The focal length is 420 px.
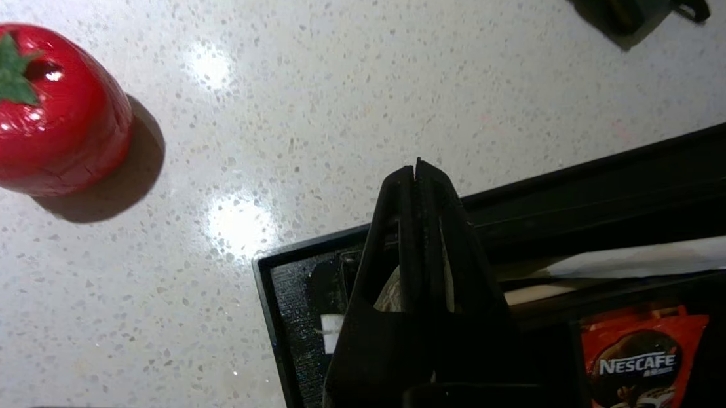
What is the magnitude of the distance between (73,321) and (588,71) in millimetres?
346

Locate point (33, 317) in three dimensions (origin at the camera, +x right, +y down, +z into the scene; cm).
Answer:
(-17.0, 5.9, 22.5)

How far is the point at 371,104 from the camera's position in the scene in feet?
0.861

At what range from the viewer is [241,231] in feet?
0.787

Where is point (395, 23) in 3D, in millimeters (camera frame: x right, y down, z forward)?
(22, -120, 277)

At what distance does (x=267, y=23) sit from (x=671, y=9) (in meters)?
0.294

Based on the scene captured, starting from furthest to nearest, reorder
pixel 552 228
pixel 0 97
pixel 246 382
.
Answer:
pixel 246 382 > pixel 0 97 > pixel 552 228

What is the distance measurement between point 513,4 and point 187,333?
293 millimetres

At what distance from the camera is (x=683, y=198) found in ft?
0.529

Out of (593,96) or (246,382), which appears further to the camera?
(593,96)

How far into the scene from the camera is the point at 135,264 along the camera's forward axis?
0.766ft

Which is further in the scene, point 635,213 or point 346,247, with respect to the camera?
point 346,247

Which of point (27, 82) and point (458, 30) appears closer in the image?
point (27, 82)

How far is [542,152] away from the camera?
0.866 ft

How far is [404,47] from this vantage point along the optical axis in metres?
0.273

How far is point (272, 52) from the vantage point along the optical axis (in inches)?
10.55

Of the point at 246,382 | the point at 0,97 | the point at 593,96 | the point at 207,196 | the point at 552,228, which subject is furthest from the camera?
the point at 593,96

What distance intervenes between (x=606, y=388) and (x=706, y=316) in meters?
0.055

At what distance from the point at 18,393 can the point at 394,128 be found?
24.0 centimetres

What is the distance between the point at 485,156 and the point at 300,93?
122 mm

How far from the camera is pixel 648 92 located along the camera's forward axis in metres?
0.280

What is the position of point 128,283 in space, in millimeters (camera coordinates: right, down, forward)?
(-125, 42, 231)

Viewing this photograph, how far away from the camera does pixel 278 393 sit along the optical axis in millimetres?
222
